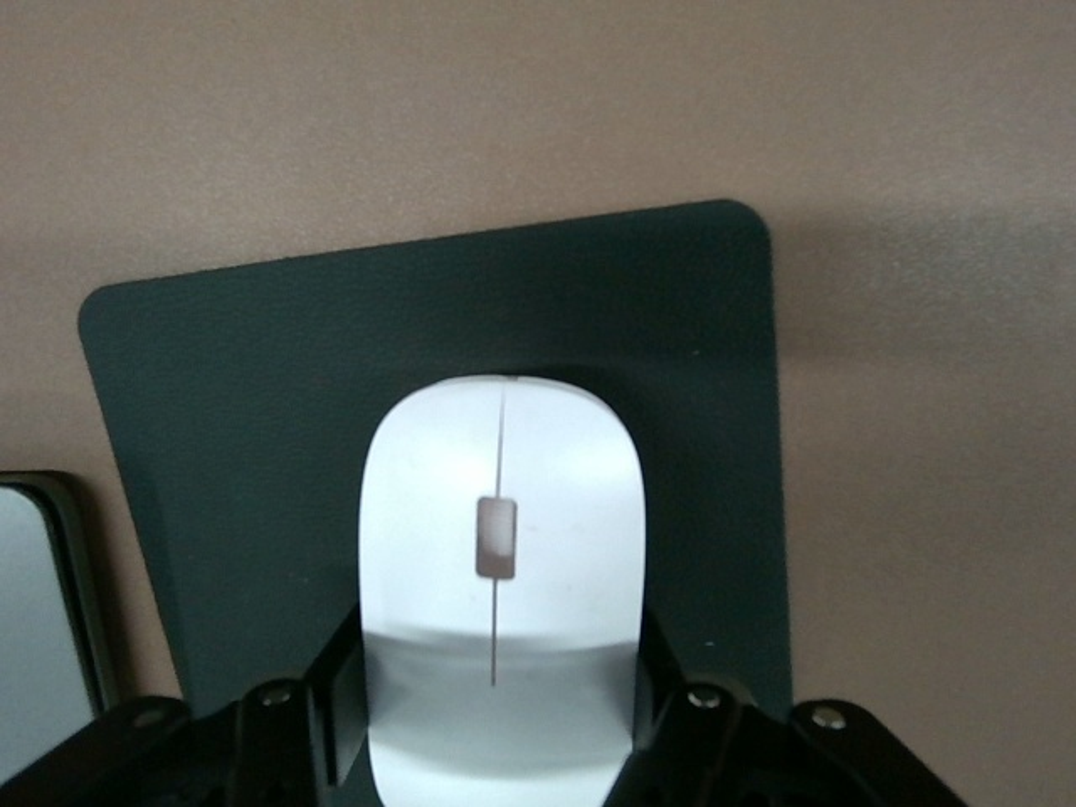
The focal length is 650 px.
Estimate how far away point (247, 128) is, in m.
0.142
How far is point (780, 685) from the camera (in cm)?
16.5
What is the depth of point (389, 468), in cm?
13.2
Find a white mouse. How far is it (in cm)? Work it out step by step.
Location: (501, 513)
Edges: (360, 591), (641, 591)
Apparent size = 641 − 360 = 281 px
Actual size ≈ 5.8 cm
Distance from the camera = focal length × actual size / apparent size = 650 × 5.8 / 281 = 13.4 cm
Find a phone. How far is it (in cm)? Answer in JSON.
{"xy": [58, 676], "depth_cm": 16.3}
